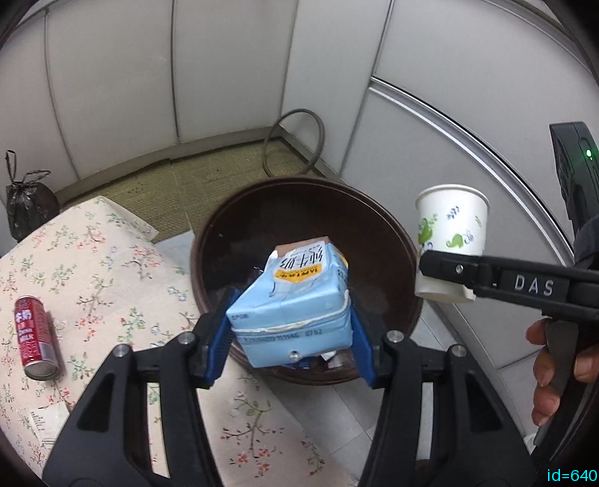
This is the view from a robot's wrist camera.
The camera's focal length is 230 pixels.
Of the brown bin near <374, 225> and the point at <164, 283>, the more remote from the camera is the brown bin near <374, 225>.
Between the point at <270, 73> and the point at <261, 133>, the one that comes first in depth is the point at <270, 73>.
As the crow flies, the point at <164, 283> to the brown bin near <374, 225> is 28 centimeters.
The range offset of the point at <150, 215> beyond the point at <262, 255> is 21 centimeters.
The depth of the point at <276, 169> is 80 centimeters.
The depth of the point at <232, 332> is 10 centimeters.
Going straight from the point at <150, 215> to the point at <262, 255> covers 43 centimeters.
